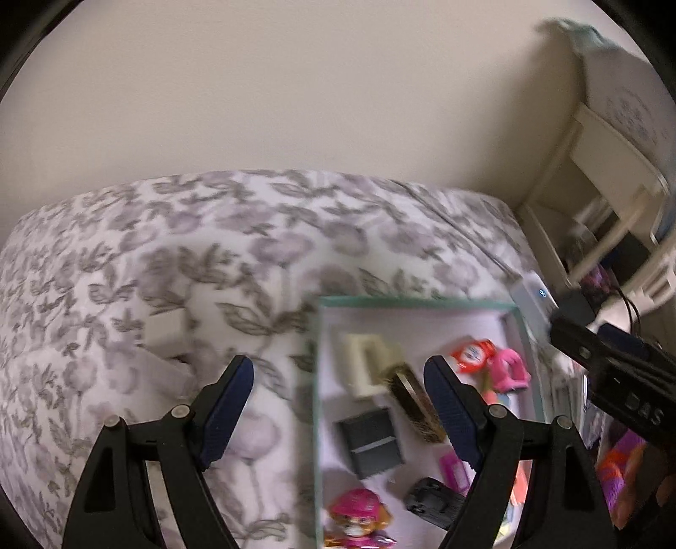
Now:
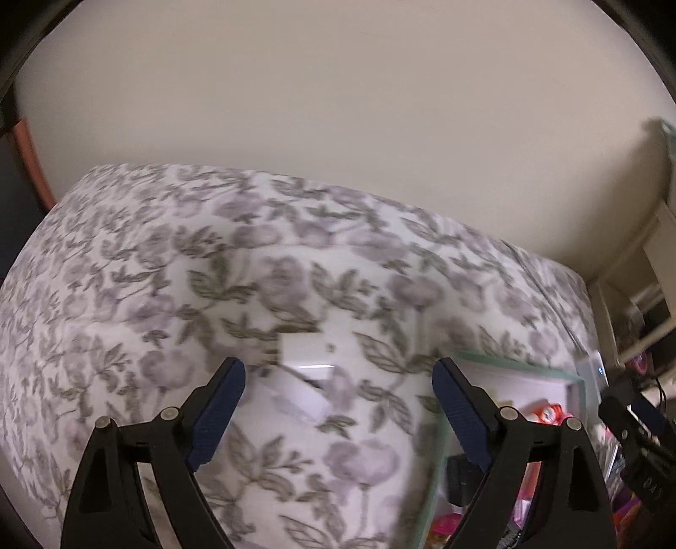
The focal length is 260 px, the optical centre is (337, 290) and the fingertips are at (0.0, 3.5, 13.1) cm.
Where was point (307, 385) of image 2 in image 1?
[172, 362]
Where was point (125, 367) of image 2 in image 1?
[54, 382]
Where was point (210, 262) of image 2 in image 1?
[103, 272]
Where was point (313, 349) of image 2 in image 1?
[172, 326]
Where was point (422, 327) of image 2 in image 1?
[288, 283]
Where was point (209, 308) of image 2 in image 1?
[103, 312]
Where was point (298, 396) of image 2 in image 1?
[163, 374]
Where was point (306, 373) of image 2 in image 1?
[167, 351]
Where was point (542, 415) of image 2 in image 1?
[462, 355]
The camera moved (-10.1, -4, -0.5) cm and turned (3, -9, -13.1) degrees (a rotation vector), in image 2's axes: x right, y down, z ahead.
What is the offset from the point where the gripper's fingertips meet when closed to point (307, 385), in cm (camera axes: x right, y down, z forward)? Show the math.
Same point in image 1: (172, 362)
Lens distortion: too large to triangulate
Depth by eye ≈ 18.7 cm
Right of the camera ≈ -2.3 cm
Down from the camera ≈ 7.2 cm
From the fingertips = (right, down, depth) − fingertips = (-2.3, 7.2, 18.7) − (0.0, 3.5, 13.1) = (-2.3, 3.7, 5.6) cm
Between the fingers? no
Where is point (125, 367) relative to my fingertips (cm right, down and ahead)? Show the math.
Same point in image 1: (54, 382)
Lens distortion: too large to triangulate
Depth by eye ≈ 20.4 cm
Right of the camera ≈ -23.1 cm
Down from the camera ≈ 8.4 cm
From the fingertips = (right, down, depth) − fingertips = (-23.1, 8.4, 20.4) − (0.0, 3.5, 13.1) = (-23.1, 4.9, 7.3) cm
Between the fingers? no
